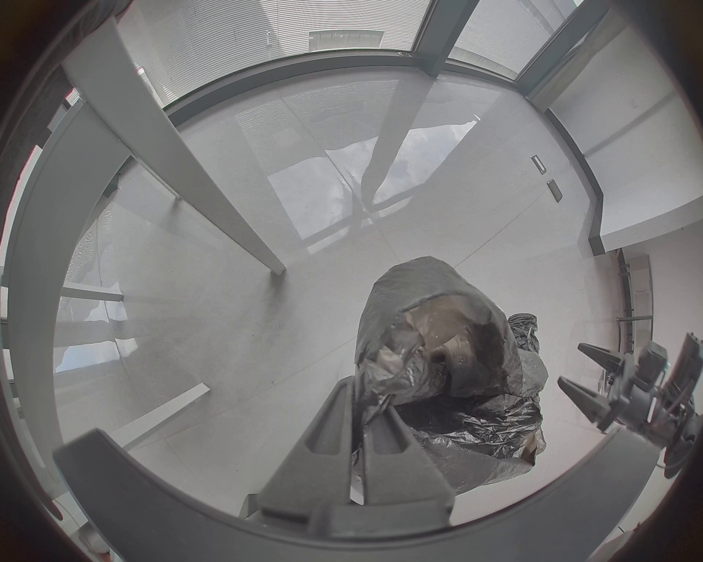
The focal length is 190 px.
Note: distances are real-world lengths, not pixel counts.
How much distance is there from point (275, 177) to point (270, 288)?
27.5cm

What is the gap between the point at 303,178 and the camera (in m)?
0.427

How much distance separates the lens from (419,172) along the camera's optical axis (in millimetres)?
482

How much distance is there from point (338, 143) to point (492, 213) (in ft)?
1.710

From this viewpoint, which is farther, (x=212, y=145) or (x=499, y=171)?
(x=499, y=171)

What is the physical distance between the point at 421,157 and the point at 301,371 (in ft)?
2.177

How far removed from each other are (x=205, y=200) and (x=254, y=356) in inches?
13.22

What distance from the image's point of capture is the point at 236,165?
40.4 cm

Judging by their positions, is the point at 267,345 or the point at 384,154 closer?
the point at 267,345

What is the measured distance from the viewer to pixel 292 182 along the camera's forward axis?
0.422 meters

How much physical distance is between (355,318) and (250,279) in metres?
0.241

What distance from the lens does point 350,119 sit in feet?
1.567

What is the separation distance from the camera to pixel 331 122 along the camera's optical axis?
46.5 cm

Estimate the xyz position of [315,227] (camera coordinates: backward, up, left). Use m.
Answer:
(-0.416, 0.122, 0.077)

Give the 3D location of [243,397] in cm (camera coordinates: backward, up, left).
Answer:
(-33.8, -25.0, 23.1)

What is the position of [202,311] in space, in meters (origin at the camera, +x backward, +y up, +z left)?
(-0.350, -0.067, 0.325)

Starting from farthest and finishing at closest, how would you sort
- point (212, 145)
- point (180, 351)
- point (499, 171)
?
point (499, 171), point (212, 145), point (180, 351)

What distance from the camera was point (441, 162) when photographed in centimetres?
50.4

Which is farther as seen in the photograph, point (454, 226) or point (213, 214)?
point (454, 226)

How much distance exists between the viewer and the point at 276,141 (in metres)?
0.431

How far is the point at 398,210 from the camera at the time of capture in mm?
453

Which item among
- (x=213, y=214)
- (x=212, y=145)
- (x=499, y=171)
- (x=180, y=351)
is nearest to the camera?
(x=213, y=214)

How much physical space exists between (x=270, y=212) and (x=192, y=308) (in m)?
0.283
